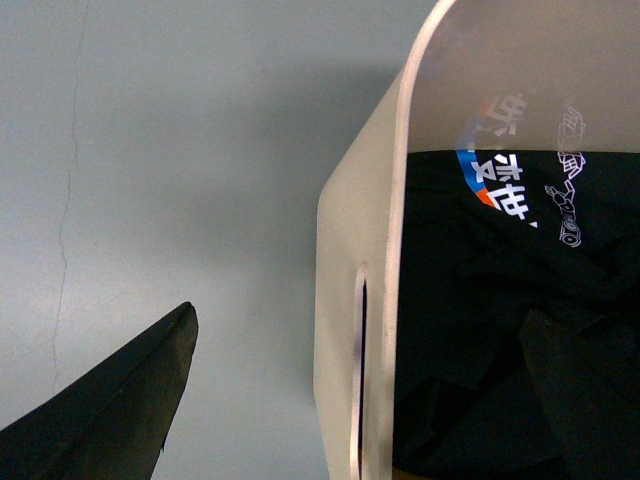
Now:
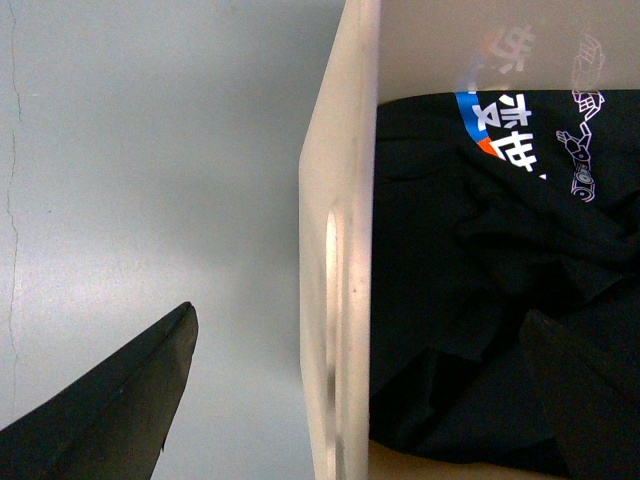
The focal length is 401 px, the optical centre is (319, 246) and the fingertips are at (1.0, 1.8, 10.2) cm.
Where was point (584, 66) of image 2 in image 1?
[567, 132]
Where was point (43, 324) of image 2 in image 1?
[82, 343]
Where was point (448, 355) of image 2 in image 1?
[448, 383]
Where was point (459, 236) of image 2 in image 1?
[459, 276]
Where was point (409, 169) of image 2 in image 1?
[416, 216]
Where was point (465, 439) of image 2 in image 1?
[462, 460]
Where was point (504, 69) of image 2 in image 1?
[499, 132]
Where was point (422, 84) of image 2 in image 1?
[427, 142]
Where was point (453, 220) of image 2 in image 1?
[454, 261]
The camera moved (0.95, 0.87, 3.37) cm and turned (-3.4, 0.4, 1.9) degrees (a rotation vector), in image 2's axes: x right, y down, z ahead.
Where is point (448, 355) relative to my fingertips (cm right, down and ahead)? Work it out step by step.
Same point in image 1: (448, 383)
Lens distortion: small
Corrected for the turn = (448, 383) rotated by (3.4, -0.4, -1.9) degrees = (447, 352)
Shift in y = 352 - 355 = -3 px, too small to triangulate
Estimated depth ≈ 27.1 cm
Right of the camera = (x - centre x) · depth / focal length = (448 - 319) · 27.1 / 401 = 8.7 cm
Down from the camera = (y - centre y) · depth / focal length = (355 - 246) · 27.1 / 401 = 7.4 cm
From the fingertips = (right, down, depth) - fingertips = (8.7, 7.4, 27.1) - (1.0, 1.8, 10.2) = (7.7, 5.6, 16.9) cm
Between the fingers? no
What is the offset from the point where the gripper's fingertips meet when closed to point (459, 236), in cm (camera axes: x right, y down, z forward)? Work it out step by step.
Same point in image 1: (459, 276)
Lens distortion: small
Corrected for the turn = (459, 276) rotated by (3.4, -0.4, -1.9) degrees = (456, 248)
Shift in y = 248 - 236 = 12 px
Pixels from centre = 248 - 246 = 2 px
Depth = (focal length · move down - pixels from centre · move ahead) / shift = (401 · 0.87 - 2 · 3.37) / 12 = (348.87 - 6.74) / 12 = 342.13 / 12 = 28.5 cm
Right of the camera = (x - centre x) · depth / focal length = (459 - 319) · 28.5 / 401 = 10.0 cm
Down from the camera = (y - centre y) · depth / focal length = (236 - 246) · 28.5 / 401 = -0.7 cm
From the fingertips = (right, down, depth) - fingertips = (10.0, -0.7, 28.5) - (1.0, 1.8, 10.2) = (9.0, -2.5, 18.3) cm
Between the fingers? no
